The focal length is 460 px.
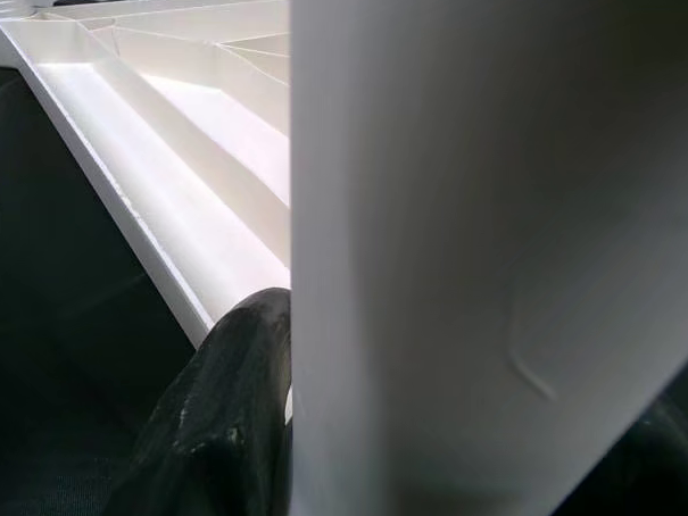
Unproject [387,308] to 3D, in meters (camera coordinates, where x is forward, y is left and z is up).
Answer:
(0.061, -0.006, -0.007)

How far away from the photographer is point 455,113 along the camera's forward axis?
0.051 meters

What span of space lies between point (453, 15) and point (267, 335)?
49 mm

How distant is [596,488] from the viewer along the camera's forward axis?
2.41 inches

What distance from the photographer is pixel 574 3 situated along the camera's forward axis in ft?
0.153

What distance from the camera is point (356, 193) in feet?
0.169

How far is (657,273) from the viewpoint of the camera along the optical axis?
65mm

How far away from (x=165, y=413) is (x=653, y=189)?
6.9 centimetres

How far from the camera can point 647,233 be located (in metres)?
0.061

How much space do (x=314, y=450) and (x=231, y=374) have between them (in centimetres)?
1.7

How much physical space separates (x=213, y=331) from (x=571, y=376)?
0.054 meters

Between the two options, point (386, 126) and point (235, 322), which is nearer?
point (386, 126)

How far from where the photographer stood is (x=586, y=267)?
59 millimetres

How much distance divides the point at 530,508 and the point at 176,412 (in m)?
0.050

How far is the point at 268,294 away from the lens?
0.080 m

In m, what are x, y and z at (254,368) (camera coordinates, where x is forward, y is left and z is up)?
(0.065, 0.013, -0.015)

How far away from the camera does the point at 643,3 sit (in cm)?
4.6

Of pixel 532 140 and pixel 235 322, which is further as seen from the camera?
pixel 235 322

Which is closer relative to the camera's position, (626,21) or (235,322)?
(626,21)

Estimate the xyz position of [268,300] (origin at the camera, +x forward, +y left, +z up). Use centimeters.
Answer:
(7.7, 1.3, -0.7)

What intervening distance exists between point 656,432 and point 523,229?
33 millimetres
